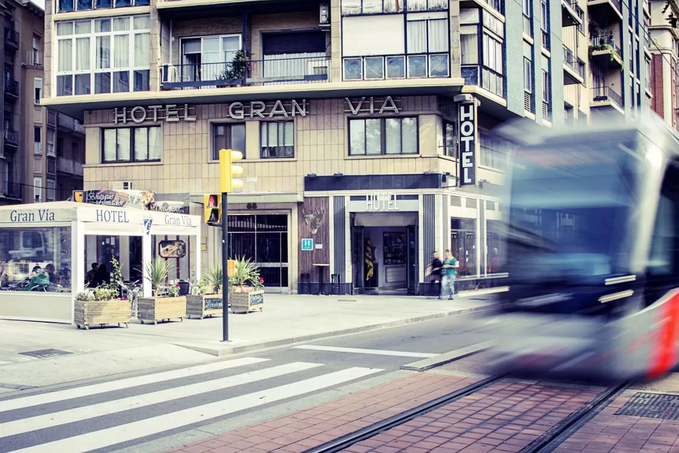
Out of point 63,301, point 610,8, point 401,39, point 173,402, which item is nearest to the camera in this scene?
point 173,402

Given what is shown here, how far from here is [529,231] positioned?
9890mm

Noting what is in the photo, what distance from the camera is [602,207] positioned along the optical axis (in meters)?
9.21

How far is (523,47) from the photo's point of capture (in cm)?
3172

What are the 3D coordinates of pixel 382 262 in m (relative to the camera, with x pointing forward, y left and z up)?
(27.53, -1.69, -1.40)

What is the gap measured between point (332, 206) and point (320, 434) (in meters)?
20.5

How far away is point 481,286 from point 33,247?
19.2 meters

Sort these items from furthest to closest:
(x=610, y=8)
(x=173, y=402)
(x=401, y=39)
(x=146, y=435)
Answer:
(x=610, y=8) > (x=401, y=39) > (x=173, y=402) > (x=146, y=435)

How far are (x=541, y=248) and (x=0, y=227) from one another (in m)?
12.5

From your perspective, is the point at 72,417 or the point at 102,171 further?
the point at 102,171

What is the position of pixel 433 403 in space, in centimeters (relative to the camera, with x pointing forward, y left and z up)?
(758, -102, -192)

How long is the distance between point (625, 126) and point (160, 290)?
35.2 feet

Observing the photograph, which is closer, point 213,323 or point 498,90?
point 213,323

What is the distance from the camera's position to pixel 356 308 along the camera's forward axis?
20809 millimetres

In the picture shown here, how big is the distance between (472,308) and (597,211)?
42.2ft

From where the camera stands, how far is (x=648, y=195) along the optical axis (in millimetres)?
9287

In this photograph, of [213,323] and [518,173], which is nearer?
[518,173]

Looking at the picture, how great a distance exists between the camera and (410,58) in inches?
1026

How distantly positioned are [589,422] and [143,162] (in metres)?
24.6

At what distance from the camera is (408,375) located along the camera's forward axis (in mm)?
9531

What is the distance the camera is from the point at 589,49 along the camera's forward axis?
41910 millimetres

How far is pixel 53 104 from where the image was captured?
2853 centimetres

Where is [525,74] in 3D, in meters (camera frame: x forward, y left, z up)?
(32.12, -8.40, 6.88)
